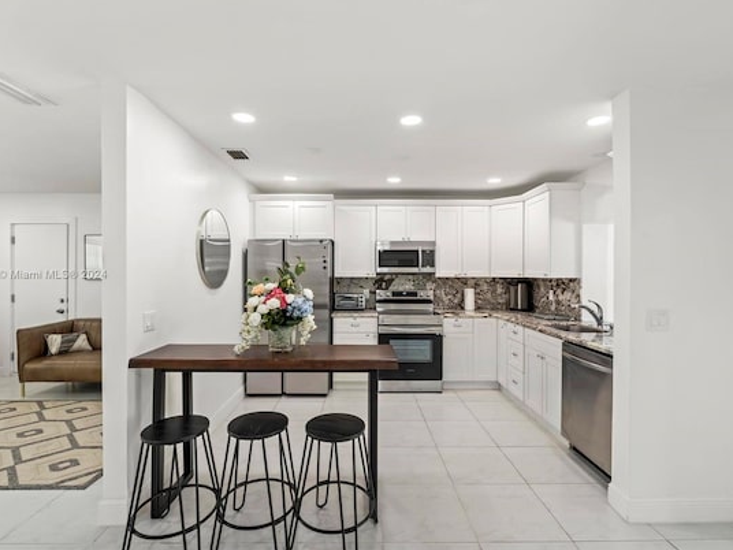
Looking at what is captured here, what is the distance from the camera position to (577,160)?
4.01 metres

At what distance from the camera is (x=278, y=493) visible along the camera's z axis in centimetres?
275

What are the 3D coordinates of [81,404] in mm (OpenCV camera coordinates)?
(-3132, 1419, 4619)

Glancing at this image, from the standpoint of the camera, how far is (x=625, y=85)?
7.84 ft

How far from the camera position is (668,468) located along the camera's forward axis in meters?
2.44

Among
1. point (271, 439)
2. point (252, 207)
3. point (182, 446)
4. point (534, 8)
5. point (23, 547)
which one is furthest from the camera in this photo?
point (252, 207)

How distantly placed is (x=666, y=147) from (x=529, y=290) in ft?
10.3

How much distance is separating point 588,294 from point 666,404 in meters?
2.01

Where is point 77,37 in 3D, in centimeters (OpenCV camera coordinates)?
(-132, -109, 192)

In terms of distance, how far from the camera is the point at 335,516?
8.11ft

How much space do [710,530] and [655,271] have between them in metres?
1.48

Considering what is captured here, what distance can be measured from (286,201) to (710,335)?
4.26m

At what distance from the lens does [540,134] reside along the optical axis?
3.25 metres

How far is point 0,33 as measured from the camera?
189 centimetres

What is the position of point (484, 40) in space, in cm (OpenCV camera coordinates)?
(54, -107, 191)

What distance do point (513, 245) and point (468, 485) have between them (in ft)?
10.1

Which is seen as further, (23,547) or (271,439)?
(271,439)

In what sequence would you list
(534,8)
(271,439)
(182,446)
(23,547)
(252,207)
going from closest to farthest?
(534,8), (23,547), (182,446), (271,439), (252,207)

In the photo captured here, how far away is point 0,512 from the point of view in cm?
254

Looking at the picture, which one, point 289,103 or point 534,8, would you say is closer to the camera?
point 534,8

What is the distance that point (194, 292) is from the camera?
341 centimetres

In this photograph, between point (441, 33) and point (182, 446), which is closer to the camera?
point (441, 33)

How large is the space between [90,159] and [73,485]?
2.96 meters
